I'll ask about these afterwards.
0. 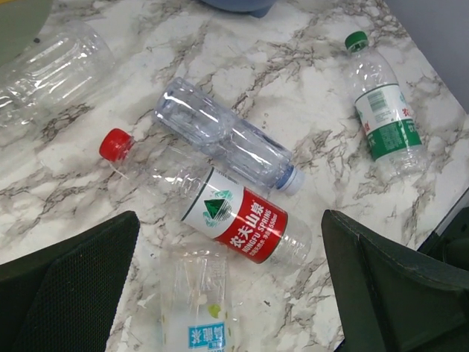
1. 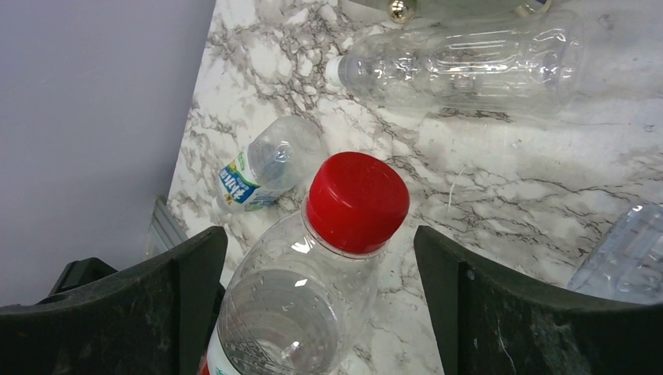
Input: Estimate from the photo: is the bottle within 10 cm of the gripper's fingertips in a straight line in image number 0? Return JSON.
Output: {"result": false}
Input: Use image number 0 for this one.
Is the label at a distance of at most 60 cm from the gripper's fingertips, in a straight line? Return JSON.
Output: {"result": true}
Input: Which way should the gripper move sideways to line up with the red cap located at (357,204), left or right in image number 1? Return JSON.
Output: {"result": "right"}
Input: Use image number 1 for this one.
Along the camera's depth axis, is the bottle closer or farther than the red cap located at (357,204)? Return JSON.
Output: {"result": "farther"}
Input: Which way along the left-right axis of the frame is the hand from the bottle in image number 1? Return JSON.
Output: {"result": "right"}
